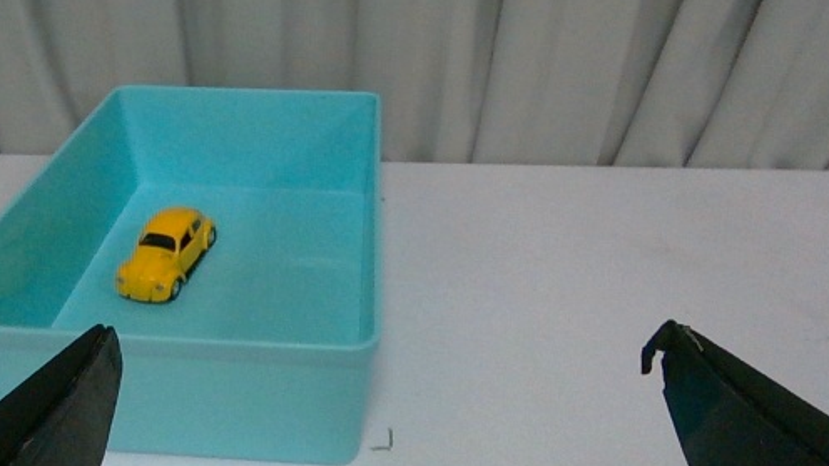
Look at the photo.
Query: Which way should the end effector shift to line up with the toy near 176,239, left or right?
1: right
2: left
Result: 2
Query: How far ahead along the tool axis is the toy near 176,239 from the TCP?
1: 0.333 meters
2: 0.666 meters
Result: 1
